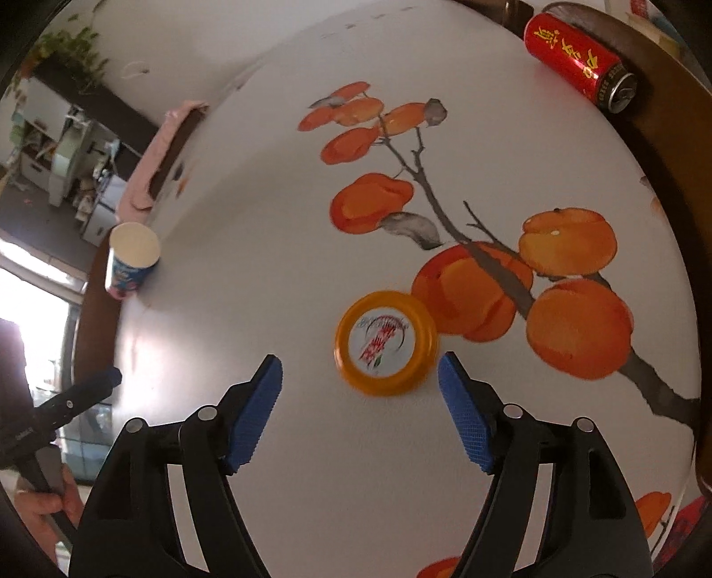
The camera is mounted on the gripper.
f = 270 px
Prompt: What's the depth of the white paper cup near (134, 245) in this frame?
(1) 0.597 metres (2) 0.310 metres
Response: 2

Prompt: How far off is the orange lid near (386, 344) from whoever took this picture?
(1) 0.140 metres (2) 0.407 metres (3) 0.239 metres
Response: 1

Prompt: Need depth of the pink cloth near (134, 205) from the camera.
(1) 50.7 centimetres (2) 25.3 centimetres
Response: 1

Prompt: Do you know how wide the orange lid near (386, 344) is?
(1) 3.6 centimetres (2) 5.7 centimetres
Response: 2

